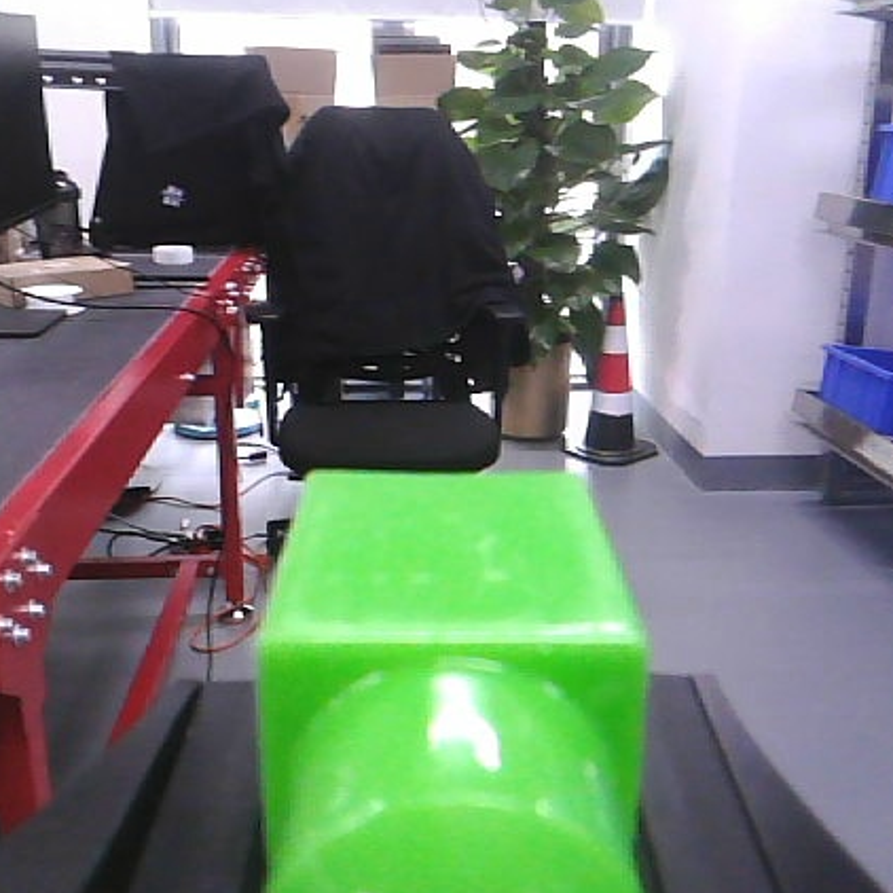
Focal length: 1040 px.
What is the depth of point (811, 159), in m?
2.96
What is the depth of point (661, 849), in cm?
9.2
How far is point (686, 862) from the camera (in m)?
0.09
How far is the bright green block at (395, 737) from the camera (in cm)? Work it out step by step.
Actual size ≈ 3.3 cm
Endpoints: (259, 737), (642, 737)
Apparent size = 642 - 259 = 383 px
Distance = focal length × actual size / apparent size = 1040 × 3.3 / 383 = 9.0 cm
